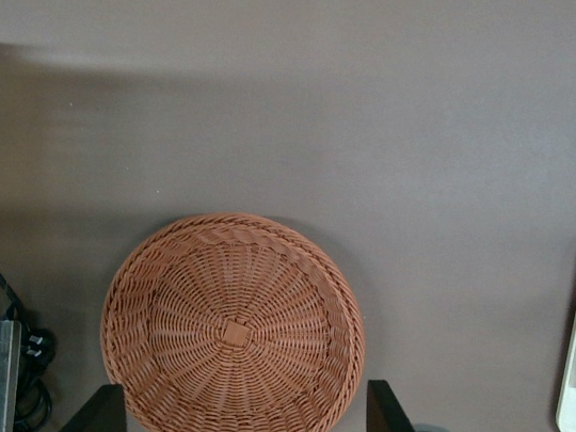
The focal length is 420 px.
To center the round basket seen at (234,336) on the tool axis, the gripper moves 6.9 centimeters to the left and 10.8 centimeters down.
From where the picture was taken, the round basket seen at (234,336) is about 49.4 centimeters away.
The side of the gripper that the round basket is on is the left.
